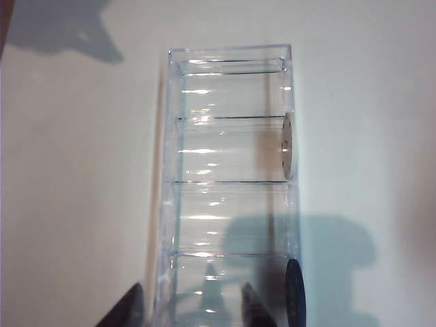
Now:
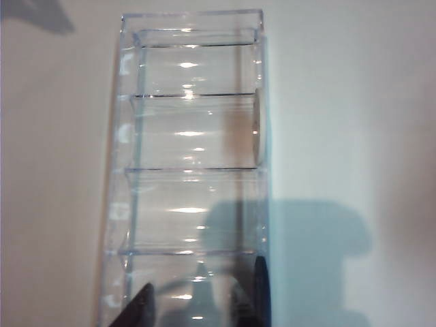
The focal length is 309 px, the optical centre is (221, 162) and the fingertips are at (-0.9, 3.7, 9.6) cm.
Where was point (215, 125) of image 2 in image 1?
[248, 143]
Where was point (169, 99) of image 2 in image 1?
[207, 120]
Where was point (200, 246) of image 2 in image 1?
[235, 250]
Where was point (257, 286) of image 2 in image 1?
[291, 286]
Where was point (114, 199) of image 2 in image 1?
[160, 208]
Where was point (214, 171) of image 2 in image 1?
[248, 184]
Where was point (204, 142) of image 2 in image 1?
[237, 158]
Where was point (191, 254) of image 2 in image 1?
[227, 256]
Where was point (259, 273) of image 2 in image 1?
[293, 274]
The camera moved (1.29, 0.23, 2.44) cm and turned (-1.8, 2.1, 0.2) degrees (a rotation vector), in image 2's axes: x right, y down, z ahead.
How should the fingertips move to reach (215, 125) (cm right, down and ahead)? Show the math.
In image 1: (248, 143)
Lens distortion: small
Corrected for the turn = (248, 143) rotated by (1.8, -2.1, -0.2) degrees = (237, 133)
Shift in x = 237 - 215 = 22 px
Pixels from centre = 237 - 221 = 16 px
Depth = (focal length * move right - pixels from centre * move ahead) / shift = (309 * 1.29 - 16 * 2.44) / 22 = (398.61 - 39.04) / 22 = 359.57 / 22 = 16.3 cm
Right of the camera = (x - centre x) * depth / focal length = (215 - 221) * 16.3 / 309 = -0.3 cm
Down from the camera = (y - centre y) * depth / focal length = (125 - 162) * 16.3 / 309 = -2.0 cm
From the fingertips = (right, down, depth) - fingertips = (-0.3, -2.0, 16.3) - (-0.9, 3.7, 9.6) = (0.6, -5.7, 6.7) cm
Between the fingers? no
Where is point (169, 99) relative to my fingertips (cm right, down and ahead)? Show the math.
In image 1: (207, 120)
Lens distortion: small
Corrected for the turn = (207, 120) rotated by (1.8, -2.1, -0.2) degrees = (195, 110)
Shift in x = 195 - 169 = 26 px
Pixels from centre = 195 - 221 = -26 px
Depth = (focal length * move right - pixels from centre * move ahead) / shift = (309 * 1.29 - (-26) * 2.44) / 26 = (398.61 - (-63.44)) / 26 = 462.05 / 26 = 17.8 cm
Right of the camera = (x - centre x) * depth / focal length = (169 - 221) * 17.8 / 309 = -3.0 cm
Down from the camera = (y - centre y) * depth / focal length = (99 - 162) * 17.8 / 309 = -3.6 cm
From the fingertips = (right, down, depth) - fingertips = (-3.0, -3.6, 17.8) - (-0.9, 3.7, 9.6) = (-2.1, -7.3, 8.2) cm
Between the fingers? no
